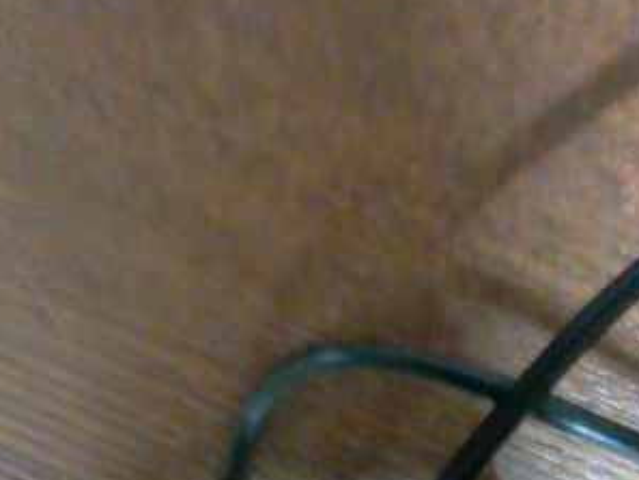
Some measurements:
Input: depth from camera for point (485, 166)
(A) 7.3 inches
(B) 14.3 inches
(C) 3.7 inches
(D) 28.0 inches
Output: (C)
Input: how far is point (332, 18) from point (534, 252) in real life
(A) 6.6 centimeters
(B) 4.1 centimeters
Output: (B)
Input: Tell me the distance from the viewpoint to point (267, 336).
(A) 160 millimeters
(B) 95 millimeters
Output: (B)
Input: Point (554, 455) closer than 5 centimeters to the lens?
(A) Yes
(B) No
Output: (B)
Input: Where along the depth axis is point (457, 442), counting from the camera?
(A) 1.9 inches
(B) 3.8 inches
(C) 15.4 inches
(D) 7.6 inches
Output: (B)
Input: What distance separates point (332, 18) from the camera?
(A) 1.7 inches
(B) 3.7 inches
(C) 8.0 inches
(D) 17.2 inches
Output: (B)
